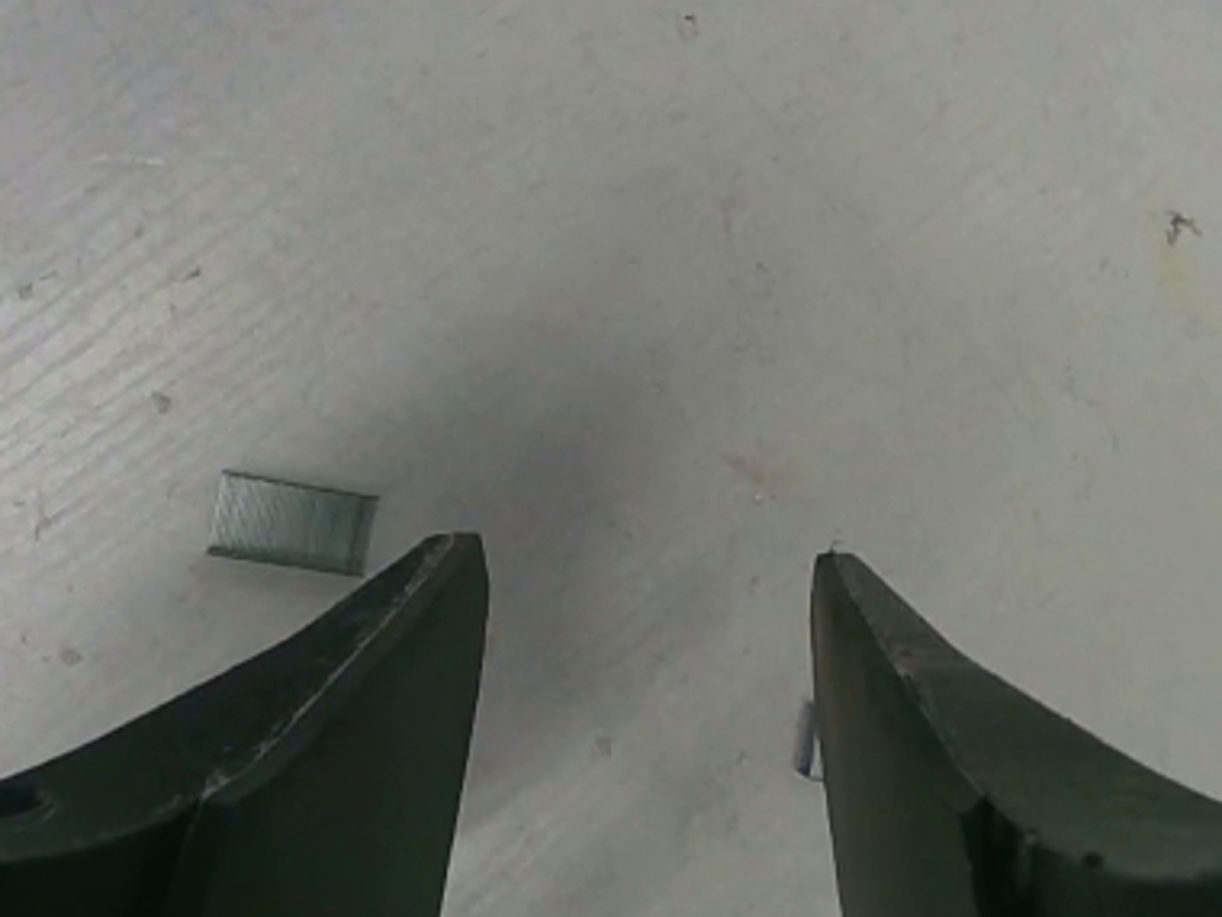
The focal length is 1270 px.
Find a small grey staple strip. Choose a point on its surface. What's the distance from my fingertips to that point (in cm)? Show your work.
Where the fingertips would meet: at (642, 578), depth ~ 14.9 cm
Small grey staple strip: at (265, 522), depth ~ 19.4 cm
Ahead = object depth - fingertip depth = 19.4 - 14.9 = 4.5 cm
Right of the fingertips ~ -5.9 cm
Down from the fingertips ~ -0.3 cm
Straight-line distance = sqrt(ahead**2 + right**2 + down**2) = sqrt(4.5**2 + (-5.9)**2 + (-0.3)**2) = 7.4 cm
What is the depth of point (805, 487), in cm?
22.3
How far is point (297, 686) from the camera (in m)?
0.098
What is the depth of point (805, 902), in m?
0.223
